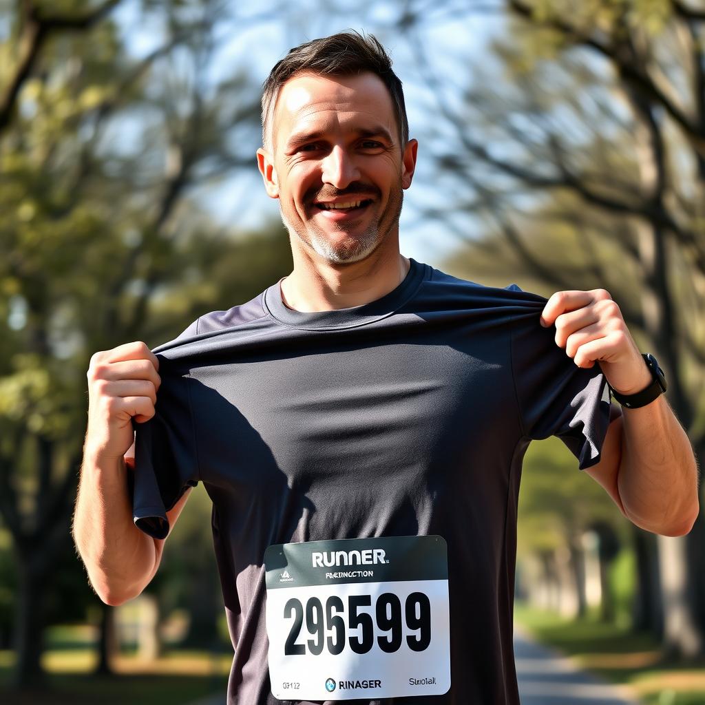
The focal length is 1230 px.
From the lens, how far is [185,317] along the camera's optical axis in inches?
834

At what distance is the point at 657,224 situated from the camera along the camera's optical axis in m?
15.2

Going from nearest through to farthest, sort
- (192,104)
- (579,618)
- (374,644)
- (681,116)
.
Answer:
(374,644)
(681,116)
(192,104)
(579,618)

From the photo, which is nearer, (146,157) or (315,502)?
(315,502)

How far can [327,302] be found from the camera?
3143 millimetres

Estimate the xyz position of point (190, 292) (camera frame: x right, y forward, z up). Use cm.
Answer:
(-277, 2095, 103)

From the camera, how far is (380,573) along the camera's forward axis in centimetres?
285

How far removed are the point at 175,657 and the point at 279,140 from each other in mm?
34523

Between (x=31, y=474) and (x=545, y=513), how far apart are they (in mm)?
20807

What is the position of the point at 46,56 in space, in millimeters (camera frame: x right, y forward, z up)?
(-4695, 18797, 4536)

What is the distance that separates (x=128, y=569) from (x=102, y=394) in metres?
0.46

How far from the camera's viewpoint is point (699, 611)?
23875 mm

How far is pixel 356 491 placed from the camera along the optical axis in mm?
2891

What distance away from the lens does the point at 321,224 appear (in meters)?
3.03

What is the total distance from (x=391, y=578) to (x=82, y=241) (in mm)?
12118

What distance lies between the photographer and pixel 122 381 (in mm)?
3012

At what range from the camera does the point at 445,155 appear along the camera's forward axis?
1875 centimetres

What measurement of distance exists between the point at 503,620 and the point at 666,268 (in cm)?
1935

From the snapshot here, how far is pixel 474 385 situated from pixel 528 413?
161mm

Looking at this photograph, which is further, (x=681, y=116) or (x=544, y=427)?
(x=681, y=116)

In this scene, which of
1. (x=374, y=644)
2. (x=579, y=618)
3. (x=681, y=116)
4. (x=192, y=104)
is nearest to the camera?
(x=374, y=644)

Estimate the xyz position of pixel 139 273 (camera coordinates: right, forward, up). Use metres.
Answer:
(-3.22, 18.50, 1.19)

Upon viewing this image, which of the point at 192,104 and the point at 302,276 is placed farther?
the point at 192,104
